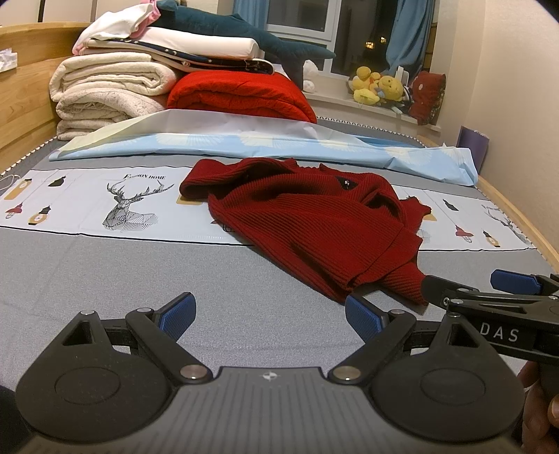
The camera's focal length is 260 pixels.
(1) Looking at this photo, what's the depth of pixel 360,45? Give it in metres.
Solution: 1.784 m
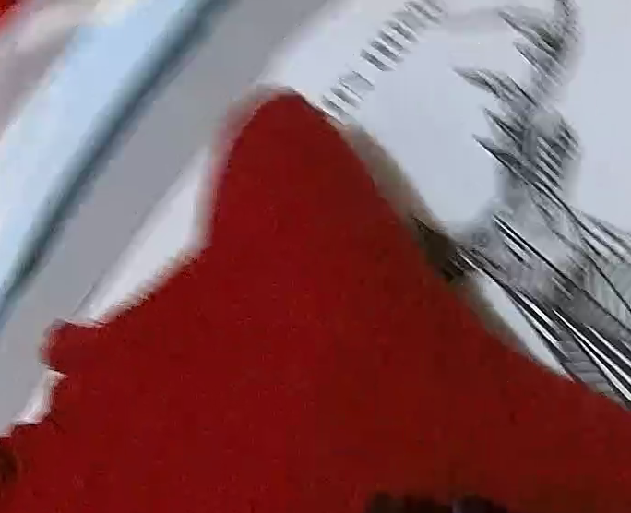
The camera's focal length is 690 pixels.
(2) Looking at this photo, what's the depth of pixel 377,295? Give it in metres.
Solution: 0.192 m
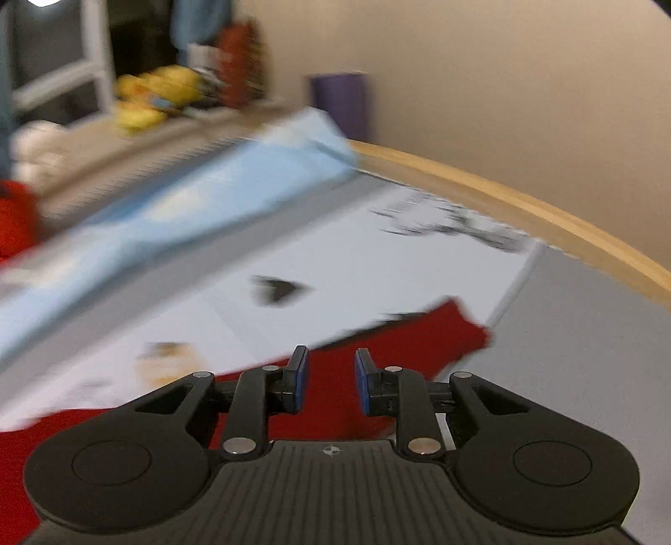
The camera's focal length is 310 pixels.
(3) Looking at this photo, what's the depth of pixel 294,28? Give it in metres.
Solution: 0.945 m
